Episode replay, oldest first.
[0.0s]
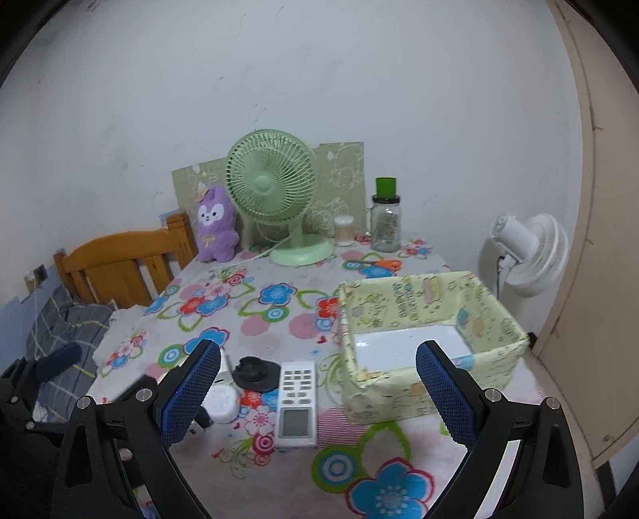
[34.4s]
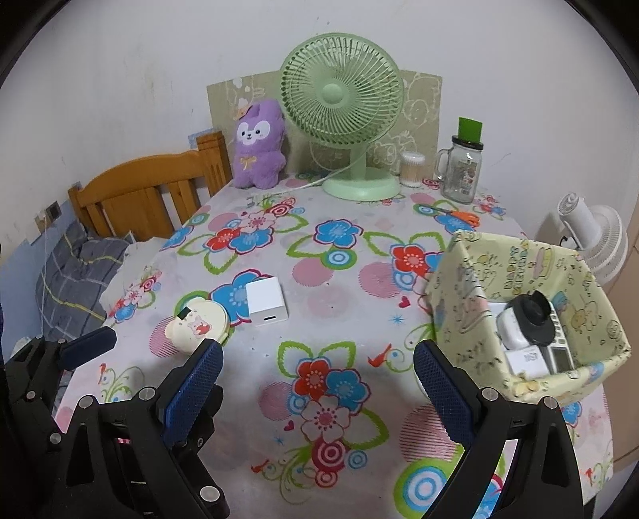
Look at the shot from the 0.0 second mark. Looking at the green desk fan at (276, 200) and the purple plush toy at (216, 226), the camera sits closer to the green desk fan.
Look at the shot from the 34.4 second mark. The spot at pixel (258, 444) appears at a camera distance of 0.162 m.
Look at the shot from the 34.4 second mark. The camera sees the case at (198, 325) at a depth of 0.246 m.
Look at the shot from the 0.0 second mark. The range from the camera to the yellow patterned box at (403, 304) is 0.320 m.
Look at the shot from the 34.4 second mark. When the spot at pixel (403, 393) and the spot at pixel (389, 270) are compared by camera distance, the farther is the spot at pixel (389, 270).
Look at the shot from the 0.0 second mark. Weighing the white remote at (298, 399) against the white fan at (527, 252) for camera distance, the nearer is the white remote.
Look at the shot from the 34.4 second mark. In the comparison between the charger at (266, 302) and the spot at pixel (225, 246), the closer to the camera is the charger at (266, 302).
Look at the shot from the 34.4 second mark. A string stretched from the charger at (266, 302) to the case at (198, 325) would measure 0.085 m.
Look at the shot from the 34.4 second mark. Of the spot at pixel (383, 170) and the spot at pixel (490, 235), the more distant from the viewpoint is the spot at pixel (383, 170).
